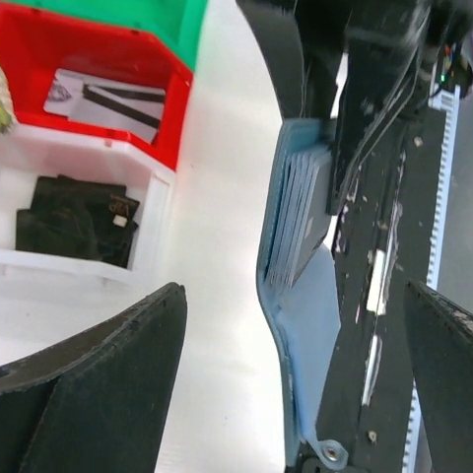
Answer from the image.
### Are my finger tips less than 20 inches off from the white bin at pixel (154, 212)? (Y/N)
Y.

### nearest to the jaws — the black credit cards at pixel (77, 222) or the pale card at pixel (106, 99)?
The black credit cards.

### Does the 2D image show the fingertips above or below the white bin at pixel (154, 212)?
Below.

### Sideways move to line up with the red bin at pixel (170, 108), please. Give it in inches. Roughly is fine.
Left by 5 inches.

